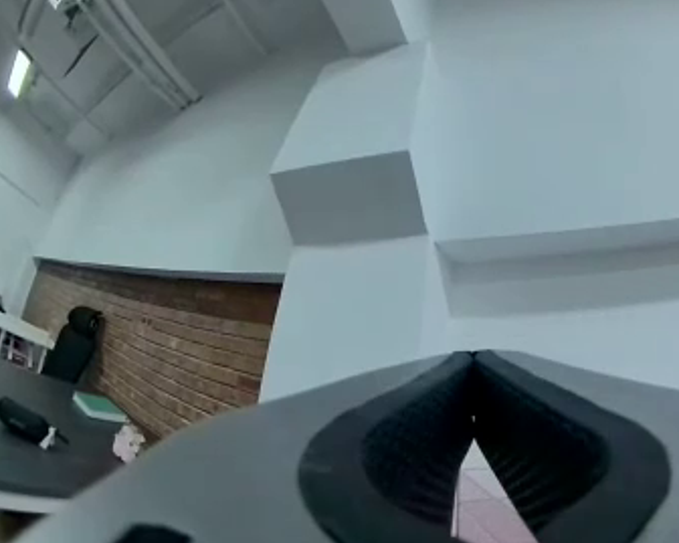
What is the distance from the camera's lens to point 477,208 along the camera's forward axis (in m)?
0.67

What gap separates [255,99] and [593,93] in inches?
70.25

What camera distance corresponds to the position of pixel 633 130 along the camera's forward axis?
47.7 centimetres

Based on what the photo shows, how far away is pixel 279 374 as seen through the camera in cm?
79.9

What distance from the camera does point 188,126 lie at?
214.9 centimetres

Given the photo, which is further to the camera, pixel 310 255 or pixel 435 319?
pixel 310 255

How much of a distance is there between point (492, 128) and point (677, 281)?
67.4 centimetres

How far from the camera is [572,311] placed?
596 millimetres

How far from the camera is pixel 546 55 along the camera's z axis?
2.338 feet

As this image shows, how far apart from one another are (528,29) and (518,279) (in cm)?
104.2

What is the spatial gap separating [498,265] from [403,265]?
0.28 meters

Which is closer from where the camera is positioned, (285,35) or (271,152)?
(271,152)

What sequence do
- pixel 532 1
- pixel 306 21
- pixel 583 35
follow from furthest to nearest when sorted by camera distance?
pixel 306 21 > pixel 532 1 > pixel 583 35

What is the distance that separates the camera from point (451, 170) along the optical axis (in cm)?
75.7

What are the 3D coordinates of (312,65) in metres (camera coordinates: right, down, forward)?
(-0.237, -1.155, 1.584)

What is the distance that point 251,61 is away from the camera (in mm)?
2156

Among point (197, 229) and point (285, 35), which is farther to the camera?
point (285, 35)

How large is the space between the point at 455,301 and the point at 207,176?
4.548 feet

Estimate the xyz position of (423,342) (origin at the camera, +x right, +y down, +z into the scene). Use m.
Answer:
(0.162, 0.148, 0.616)

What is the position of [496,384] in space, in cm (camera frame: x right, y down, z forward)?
(5.0, 4.1, 9.5)

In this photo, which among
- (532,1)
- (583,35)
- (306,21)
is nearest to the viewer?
(583,35)

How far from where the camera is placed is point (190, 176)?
170.0 cm

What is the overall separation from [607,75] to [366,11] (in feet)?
2.70
